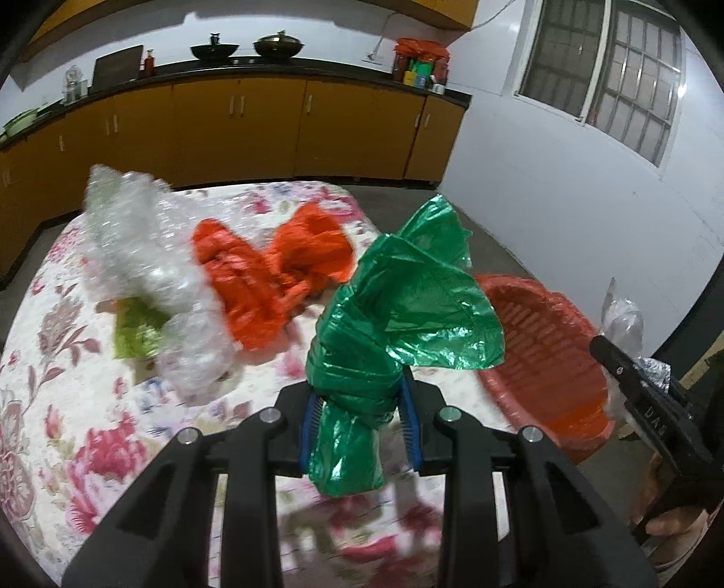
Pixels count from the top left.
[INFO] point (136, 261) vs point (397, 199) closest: point (136, 261)
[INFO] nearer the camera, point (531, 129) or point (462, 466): point (462, 466)
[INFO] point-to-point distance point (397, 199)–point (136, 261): 1.82m
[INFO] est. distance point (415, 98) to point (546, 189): 1.01m
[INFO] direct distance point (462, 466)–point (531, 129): 1.88m
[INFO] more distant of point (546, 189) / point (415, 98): point (415, 98)
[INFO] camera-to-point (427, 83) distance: 1.62m
